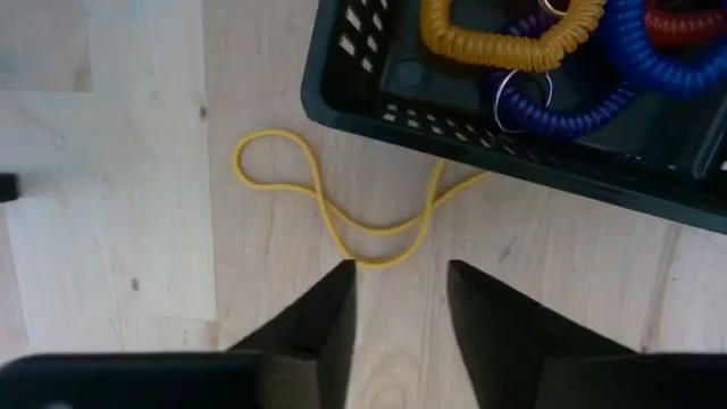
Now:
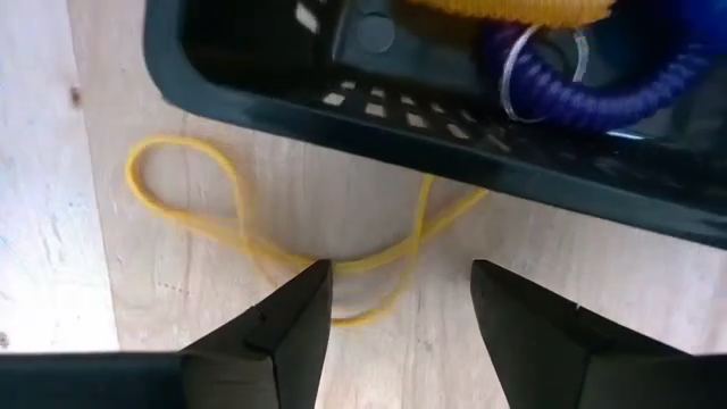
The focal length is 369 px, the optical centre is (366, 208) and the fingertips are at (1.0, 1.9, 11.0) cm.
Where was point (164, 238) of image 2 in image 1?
[254, 209]
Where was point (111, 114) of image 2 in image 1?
[226, 122]
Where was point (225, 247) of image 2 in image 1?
[297, 213]
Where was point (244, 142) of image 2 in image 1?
[317, 135]
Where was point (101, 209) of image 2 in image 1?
[212, 190]
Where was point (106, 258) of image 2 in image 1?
[212, 228]
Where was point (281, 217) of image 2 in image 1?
[339, 190]
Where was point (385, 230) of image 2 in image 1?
[410, 200]
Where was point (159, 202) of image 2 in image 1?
[254, 182]
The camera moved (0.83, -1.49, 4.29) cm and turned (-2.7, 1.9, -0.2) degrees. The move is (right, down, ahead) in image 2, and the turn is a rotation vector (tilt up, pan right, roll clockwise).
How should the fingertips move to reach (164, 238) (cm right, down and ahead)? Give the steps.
Match in image 1: (254, 209)
Lens distortion: small
With the camera's turn undone = (254, 209) rotated by (2.7, -1.9, 0.2) degrees = (240, 191)
Shift in x = 240 - 164 = 76 px
Pixels from centre = 240 - 366 = -126 px
Depth = (focal length × move right - pixels from centre × move ahead) / shift = (369 × 0.83 - (-126) × 4.29) / 76 = (306.27 - (-540.54)) / 76 = 846.81 / 76 = 11.1 cm
Right of the camera = (x - centre x) × depth / focal length = (164 - 366) × 11.1 / 369 = -6.1 cm
Down from the camera = (y - centre y) × depth / focal length = (238 - 208) × 11.1 / 369 = 0.9 cm
Offset = (right, down, depth) - fingertips = (-6.1, 0.9, 11.1) - (1.0, 1.9, 11.0) = (-7.1, -1.0, 0.1) cm
Between the fingers? no
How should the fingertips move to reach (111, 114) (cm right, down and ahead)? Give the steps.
Match in image 1: (226, 122)
Lens distortion: small
With the camera's turn undone = (226, 122) rotated by (2.7, -1.9, 0.2) degrees = (210, 102)
Shift in x = 210 - 111 = 99 px
Pixels from centre = 210 - 366 = -156 px
Depth = (focal length × move right - pixels from centre × move ahead) / shift = (369 × 0.83 - (-156) × 4.29) / 99 = (306.27 - (-669.24)) / 99 = 975.51 / 99 = 9.9 cm
Right of the camera = (x - centre x) × depth / focal length = (111 - 366) × 9.9 / 369 = -6.8 cm
Down from the camera = (y - centre y) × depth / focal length = (114 - 208) × 9.9 / 369 = -2.5 cm
Offset = (right, down, depth) - fingertips = (-6.8, -2.5, 9.9) - (1.0, 1.9, 11.0) = (-7.8, -4.4, -1.1) cm
Between the fingers? no
